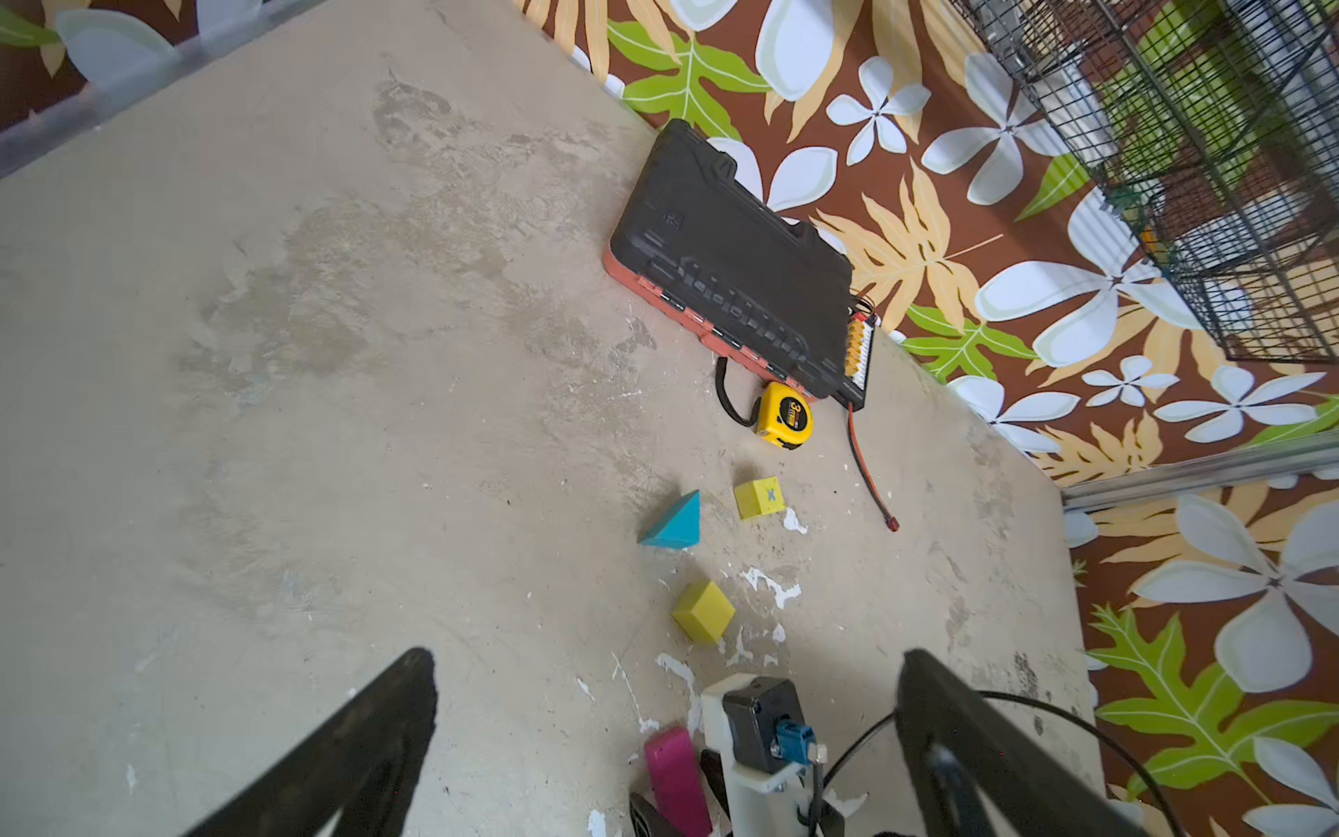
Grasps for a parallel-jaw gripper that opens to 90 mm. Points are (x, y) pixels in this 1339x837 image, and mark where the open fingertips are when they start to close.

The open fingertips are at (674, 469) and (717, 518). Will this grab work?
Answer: No

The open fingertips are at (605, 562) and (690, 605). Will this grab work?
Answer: No

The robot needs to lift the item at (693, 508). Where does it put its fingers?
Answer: [[653, 505], [690, 556]]

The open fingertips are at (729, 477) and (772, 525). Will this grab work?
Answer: Yes

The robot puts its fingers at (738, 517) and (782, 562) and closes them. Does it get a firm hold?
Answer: No

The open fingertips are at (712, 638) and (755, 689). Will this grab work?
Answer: No

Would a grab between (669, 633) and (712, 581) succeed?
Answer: Yes

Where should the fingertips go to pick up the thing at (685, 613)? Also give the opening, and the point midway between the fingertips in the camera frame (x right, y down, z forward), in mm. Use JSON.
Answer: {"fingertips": [[664, 647], [703, 561]], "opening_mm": 70, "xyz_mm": [14, 136, 364]}

